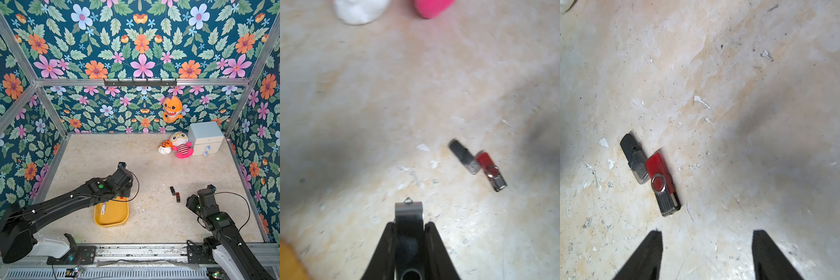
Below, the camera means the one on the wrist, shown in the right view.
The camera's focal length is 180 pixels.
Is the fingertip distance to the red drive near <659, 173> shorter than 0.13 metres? yes
